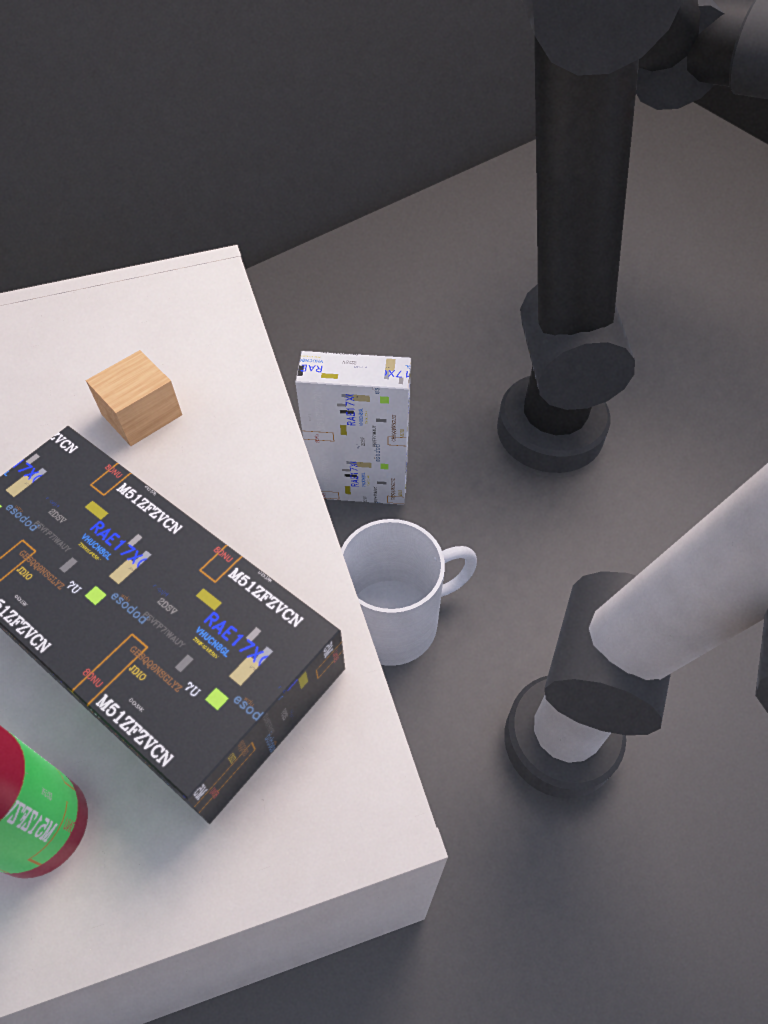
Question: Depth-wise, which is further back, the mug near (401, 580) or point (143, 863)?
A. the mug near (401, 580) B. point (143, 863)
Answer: A

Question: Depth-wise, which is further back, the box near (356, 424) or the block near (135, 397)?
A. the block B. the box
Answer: B

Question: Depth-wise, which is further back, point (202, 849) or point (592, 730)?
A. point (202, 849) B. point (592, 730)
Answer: B

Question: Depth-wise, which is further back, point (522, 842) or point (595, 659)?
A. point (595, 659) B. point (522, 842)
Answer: B

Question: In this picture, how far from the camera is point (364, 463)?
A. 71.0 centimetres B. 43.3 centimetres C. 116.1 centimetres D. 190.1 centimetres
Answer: A

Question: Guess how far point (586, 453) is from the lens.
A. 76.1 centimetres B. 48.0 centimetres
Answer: A

